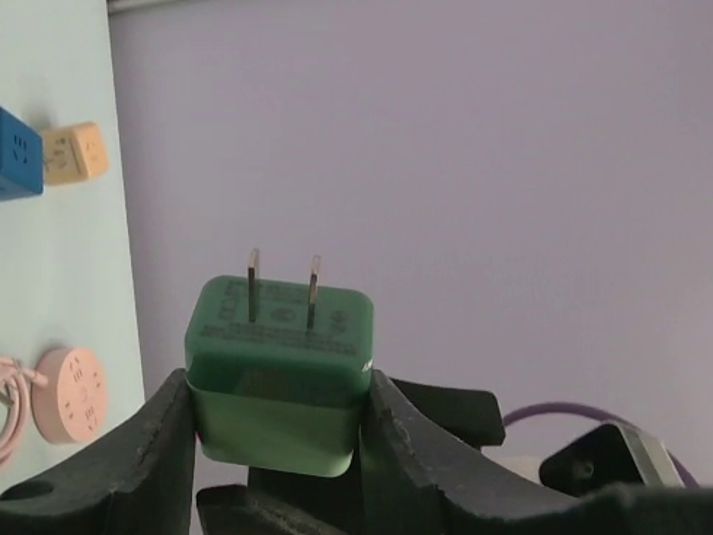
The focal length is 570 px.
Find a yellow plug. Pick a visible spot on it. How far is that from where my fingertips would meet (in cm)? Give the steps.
Where the fingertips would meet: at (280, 381), depth: about 14.9 cm
Yellow plug: at (73, 149), depth: about 59.5 cm
Ahead = object depth - fingertip depth = 59.5 - 14.9 = 44.6 cm
Right of the fingertips: about -22.3 cm
Down from the fingertips: about -19.2 cm
Distance = sqrt(ahead^2 + right^2 + down^2) = sqrt(44.6^2 + (-22.3)^2 + (-19.2)^2) = 53.4 cm
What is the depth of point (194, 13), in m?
0.85
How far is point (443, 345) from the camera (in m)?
0.81
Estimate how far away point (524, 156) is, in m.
0.78
